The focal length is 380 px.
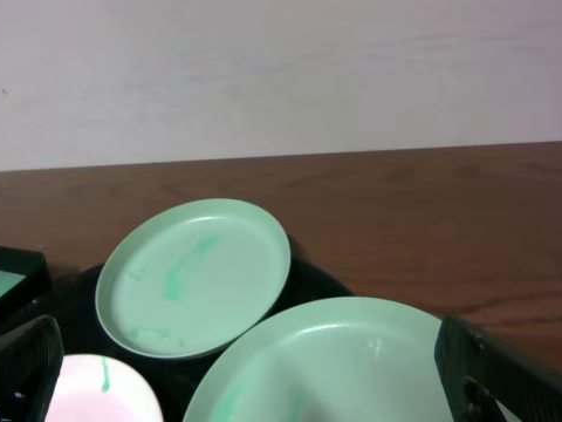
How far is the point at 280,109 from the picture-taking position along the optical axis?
1.952 ft

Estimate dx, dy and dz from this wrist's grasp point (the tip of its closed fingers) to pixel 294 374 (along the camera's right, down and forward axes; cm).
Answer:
(1.9, 8.0, 17.3)

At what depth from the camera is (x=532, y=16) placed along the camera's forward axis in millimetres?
480

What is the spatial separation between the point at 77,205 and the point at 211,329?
1.271ft

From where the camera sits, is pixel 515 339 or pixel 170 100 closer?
pixel 515 339

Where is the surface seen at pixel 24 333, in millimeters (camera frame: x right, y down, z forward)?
(-55, 26, 76)

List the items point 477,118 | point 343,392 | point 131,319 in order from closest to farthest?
point 343,392, point 131,319, point 477,118

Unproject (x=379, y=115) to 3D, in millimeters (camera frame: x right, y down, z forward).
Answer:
(143, -140, 572)

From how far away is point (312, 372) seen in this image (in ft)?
0.881

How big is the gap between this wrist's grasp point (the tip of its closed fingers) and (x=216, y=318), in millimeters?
235

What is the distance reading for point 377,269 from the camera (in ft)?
1.204

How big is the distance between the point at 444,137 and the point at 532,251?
0.253 m

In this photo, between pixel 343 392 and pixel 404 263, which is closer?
pixel 343 392

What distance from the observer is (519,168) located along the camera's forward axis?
0.494m

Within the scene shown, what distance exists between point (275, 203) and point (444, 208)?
19.6cm

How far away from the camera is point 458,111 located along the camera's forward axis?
0.549 metres

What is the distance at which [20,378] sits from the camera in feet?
0.245

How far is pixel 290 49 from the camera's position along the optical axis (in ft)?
1.794

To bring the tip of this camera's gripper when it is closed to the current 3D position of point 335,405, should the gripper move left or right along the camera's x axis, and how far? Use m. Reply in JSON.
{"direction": "right", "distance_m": 0.045}

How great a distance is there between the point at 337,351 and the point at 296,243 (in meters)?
0.158

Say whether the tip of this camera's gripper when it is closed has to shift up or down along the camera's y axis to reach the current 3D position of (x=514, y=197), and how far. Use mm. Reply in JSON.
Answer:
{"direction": "up", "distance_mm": 49}

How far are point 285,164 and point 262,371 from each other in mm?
377

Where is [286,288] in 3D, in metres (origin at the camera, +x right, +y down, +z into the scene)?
(0.004, 0.069, 0.341)

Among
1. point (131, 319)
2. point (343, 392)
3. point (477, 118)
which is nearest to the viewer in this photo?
point (343, 392)

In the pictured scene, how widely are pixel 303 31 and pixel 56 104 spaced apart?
47.2cm

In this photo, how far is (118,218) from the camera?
1.703 feet
